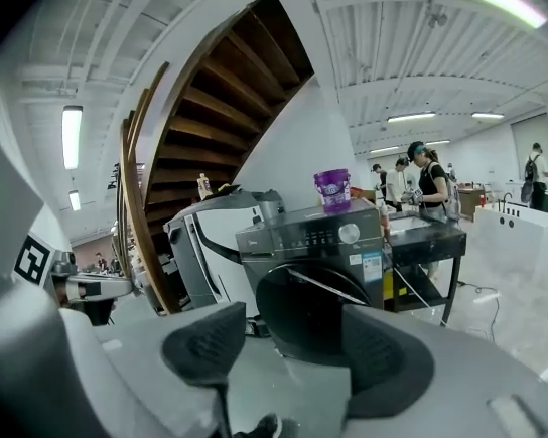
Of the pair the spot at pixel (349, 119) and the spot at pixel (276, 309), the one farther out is the spot at pixel (349, 119).
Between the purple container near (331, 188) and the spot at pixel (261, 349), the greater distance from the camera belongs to the spot at pixel (261, 349).
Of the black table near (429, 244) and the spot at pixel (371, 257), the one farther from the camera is the black table near (429, 244).
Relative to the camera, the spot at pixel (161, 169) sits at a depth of 1.39 metres.
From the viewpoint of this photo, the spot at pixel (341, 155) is 1.74 metres away.
